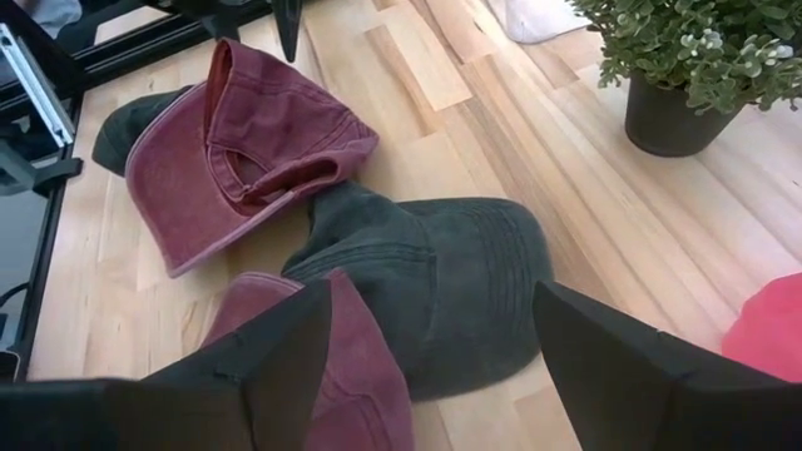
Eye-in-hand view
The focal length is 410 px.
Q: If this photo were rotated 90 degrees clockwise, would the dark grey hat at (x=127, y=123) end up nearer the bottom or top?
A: top
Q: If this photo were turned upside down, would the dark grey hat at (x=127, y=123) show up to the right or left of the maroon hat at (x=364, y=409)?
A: right
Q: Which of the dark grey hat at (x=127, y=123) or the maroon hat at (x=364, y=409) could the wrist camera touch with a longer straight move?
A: the dark grey hat
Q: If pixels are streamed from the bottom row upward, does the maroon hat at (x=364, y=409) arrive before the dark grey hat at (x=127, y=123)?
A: yes
